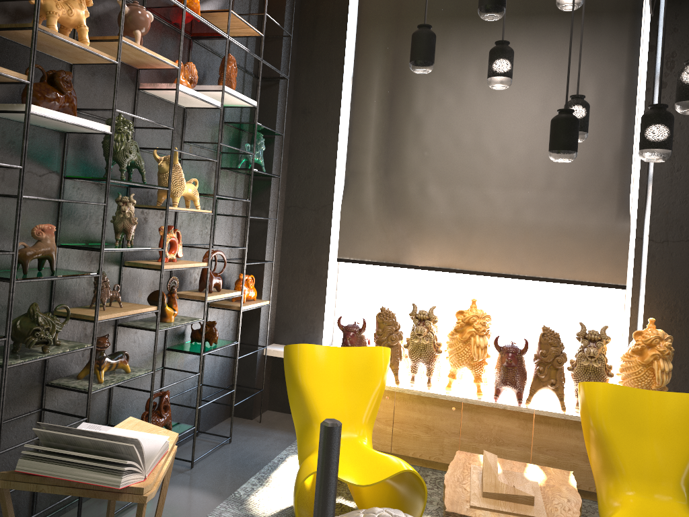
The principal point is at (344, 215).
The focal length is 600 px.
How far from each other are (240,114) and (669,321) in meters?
3.37

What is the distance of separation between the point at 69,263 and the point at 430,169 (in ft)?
8.97

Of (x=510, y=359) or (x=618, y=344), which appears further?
(x=618, y=344)

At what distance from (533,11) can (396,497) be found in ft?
11.6

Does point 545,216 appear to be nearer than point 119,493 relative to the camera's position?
No

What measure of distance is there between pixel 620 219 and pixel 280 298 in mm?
2717

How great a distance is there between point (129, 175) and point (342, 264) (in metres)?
2.37

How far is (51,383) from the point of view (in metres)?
2.89

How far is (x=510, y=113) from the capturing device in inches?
179

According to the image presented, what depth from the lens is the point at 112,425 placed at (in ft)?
10.9

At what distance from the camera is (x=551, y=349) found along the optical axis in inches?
148

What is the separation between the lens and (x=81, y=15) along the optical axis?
268 centimetres

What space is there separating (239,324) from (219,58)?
1890 mm

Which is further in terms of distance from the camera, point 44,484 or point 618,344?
point 618,344

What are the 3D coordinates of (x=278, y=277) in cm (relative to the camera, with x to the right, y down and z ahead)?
(-56, 52, 504)

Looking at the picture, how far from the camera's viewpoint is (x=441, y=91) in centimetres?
469

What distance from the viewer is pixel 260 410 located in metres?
4.68

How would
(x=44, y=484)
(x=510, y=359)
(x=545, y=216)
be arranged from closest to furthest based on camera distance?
(x=44, y=484)
(x=510, y=359)
(x=545, y=216)

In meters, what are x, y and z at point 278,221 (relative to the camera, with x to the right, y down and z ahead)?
(-0.55, 0.05, 4.96)

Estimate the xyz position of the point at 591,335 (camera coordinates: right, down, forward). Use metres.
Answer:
(1.53, 0.75, 3.69)

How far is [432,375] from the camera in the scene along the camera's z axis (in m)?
4.07

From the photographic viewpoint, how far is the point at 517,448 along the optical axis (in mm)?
3837

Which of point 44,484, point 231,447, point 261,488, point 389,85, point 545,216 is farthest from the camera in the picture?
point 389,85
